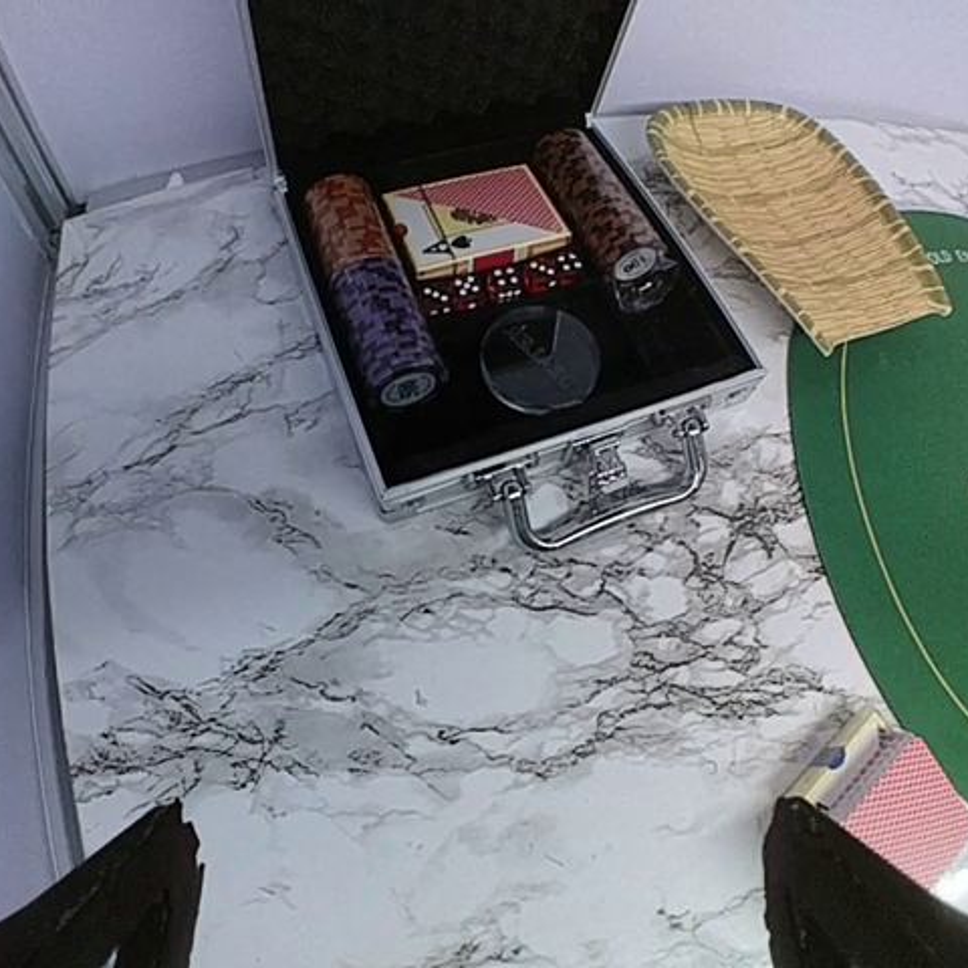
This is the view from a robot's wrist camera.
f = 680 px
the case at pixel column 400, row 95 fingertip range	36.2cm
